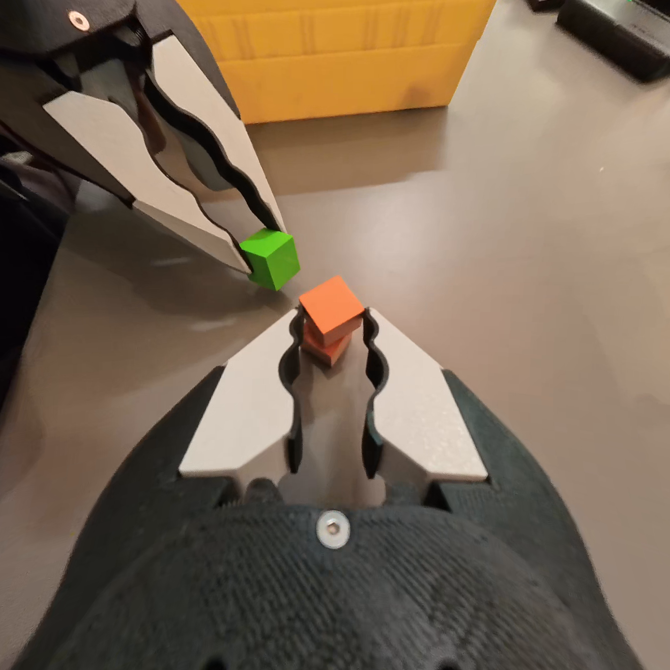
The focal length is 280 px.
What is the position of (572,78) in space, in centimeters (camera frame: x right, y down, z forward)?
(24.3, -26.2, 28.8)

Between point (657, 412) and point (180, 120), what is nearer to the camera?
point (180, 120)

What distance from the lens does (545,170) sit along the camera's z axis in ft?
0.805

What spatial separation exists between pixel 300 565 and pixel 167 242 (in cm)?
24.2

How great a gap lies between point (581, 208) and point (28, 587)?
44.0 centimetres

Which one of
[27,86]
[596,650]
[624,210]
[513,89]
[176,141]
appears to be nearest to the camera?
[596,650]

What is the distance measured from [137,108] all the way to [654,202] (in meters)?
0.385

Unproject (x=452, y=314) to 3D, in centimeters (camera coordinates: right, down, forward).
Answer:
(8.3, -1.4, 20.0)

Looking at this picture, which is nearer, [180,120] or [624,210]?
[180,120]

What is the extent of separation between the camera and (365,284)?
0.208 meters

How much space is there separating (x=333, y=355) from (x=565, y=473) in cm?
15.2

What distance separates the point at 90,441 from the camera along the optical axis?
0.560 ft

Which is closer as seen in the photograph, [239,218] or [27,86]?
[27,86]

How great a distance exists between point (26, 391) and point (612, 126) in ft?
1.709

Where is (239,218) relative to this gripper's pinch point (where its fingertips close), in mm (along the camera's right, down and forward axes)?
(-78, -81, 76)

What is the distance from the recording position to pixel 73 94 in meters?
0.114

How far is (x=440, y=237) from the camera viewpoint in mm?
222

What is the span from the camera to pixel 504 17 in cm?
32.5

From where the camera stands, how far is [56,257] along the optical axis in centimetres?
21.5

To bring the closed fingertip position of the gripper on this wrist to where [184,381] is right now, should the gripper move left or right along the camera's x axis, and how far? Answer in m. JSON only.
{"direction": "left", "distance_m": 0.098}

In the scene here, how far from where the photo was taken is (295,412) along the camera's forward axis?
0.077 metres

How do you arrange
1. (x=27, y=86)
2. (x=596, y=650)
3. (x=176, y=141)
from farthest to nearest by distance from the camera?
1. (x=176, y=141)
2. (x=27, y=86)
3. (x=596, y=650)

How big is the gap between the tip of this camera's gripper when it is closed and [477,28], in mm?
252

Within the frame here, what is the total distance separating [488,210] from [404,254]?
84mm

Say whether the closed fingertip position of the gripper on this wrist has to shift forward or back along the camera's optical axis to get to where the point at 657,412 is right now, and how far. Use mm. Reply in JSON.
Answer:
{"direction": "forward", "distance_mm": 23}

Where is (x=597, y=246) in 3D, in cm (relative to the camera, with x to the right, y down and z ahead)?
(20.4, -6.9, 21.8)

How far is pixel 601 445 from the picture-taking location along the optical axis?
0.169 meters
